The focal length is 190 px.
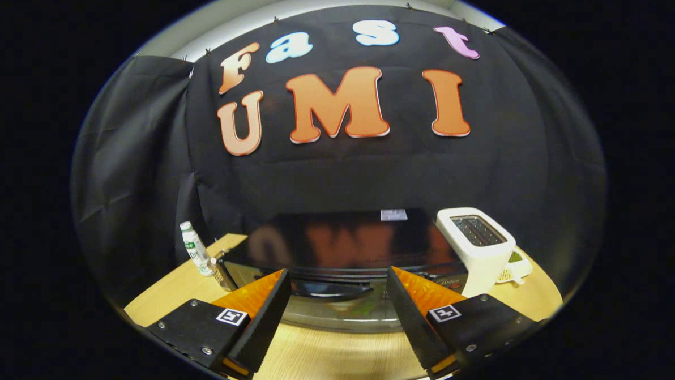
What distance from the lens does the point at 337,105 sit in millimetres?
551

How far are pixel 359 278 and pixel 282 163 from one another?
1.875ft

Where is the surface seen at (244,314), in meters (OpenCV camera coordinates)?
(-0.046, 0.070, 0.062)

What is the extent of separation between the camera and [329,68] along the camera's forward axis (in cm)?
52.0

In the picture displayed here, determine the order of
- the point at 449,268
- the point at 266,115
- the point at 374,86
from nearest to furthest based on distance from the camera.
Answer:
the point at 449,268, the point at 374,86, the point at 266,115

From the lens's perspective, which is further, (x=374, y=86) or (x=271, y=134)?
(x=271, y=134)

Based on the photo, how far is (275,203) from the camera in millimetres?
692

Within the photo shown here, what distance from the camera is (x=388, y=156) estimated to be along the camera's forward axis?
561mm

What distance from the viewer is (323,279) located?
16.8 cm

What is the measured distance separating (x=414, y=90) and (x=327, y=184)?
47.2 cm

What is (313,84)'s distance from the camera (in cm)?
54.5

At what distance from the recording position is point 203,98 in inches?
24.89

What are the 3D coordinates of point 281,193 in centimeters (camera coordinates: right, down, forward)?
(-21.2, 1.6, 67.6)

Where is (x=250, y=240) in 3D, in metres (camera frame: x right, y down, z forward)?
(-0.139, 0.091, 0.264)

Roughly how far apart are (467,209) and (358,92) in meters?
0.50

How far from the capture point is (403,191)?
57.6cm

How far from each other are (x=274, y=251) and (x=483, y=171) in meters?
0.67

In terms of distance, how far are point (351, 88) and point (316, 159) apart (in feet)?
1.01

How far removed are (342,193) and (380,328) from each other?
48.4 cm

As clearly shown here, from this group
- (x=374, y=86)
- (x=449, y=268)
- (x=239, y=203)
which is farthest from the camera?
(x=239, y=203)

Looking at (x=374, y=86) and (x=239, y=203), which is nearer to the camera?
(x=374, y=86)

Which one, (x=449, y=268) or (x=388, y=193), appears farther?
(x=388, y=193)

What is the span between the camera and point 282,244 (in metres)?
0.24
